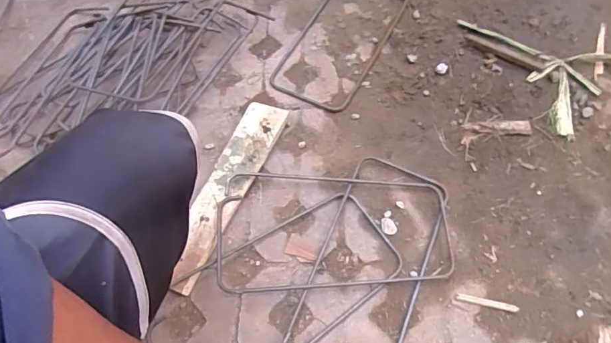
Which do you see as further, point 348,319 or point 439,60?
point 439,60

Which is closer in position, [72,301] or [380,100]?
[72,301]

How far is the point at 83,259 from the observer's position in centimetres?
37.0

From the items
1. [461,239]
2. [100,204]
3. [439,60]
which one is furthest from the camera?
[439,60]

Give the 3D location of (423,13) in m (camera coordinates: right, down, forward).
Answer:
(0.249, -0.334, 0.917)

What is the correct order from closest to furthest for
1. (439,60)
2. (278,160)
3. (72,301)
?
1. (72,301)
2. (278,160)
3. (439,60)

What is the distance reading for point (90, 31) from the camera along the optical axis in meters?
0.945

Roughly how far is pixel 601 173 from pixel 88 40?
100.8cm

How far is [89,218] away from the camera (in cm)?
36.4

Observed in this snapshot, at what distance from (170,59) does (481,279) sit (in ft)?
2.262

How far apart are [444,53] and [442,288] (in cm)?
46.5

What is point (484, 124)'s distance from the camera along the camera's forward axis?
2.551 ft

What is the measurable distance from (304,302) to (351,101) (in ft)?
1.237

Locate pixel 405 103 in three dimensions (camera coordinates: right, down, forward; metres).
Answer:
(0.187, -0.128, 0.818)

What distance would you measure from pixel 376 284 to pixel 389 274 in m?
0.029

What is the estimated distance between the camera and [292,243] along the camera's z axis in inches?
27.46

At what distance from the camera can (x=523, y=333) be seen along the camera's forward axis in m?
0.612

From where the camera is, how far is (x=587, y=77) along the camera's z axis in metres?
0.805

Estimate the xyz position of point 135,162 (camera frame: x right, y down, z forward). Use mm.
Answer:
(-140, -7, 376)

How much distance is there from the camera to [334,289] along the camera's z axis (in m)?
0.659

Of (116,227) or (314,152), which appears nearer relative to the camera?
(116,227)

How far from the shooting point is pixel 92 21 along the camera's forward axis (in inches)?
37.67

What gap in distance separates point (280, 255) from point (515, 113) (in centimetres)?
49.1
